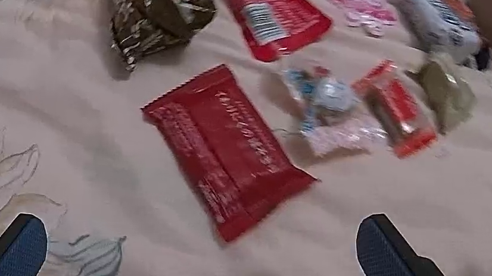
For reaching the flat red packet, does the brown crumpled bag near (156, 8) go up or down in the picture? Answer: down
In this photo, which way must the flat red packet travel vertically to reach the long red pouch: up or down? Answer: up
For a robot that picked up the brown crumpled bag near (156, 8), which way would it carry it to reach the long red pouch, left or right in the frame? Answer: right
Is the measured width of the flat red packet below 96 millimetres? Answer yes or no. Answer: Yes
